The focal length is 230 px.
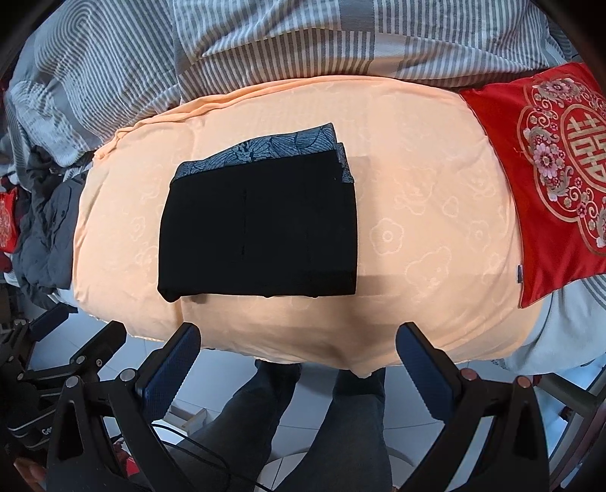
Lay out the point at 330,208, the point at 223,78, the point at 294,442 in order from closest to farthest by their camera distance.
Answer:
the point at 330,208 → the point at 223,78 → the point at 294,442

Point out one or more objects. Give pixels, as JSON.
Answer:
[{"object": "red embroidered pillow", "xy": [549, 162]}]

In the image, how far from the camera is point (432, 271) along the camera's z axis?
9.48 inches

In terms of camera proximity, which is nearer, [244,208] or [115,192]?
[244,208]

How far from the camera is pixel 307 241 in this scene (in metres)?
0.213

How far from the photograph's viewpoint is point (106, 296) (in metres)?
0.321

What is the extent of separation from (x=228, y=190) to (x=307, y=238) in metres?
0.099

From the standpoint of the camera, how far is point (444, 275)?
238 millimetres

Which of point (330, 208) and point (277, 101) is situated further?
point (277, 101)

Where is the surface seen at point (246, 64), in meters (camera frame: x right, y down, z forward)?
(-0.080, -0.301, 0.269)

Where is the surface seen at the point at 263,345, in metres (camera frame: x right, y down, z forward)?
(-0.043, 0.115, 0.281)

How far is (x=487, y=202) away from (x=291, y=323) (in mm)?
308

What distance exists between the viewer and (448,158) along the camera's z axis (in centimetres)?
24.7

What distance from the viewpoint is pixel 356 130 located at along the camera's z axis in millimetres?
277

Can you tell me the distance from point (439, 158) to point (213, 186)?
28.7cm

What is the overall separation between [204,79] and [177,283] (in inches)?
13.27

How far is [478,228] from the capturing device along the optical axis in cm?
23.2

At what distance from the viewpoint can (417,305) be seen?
242mm
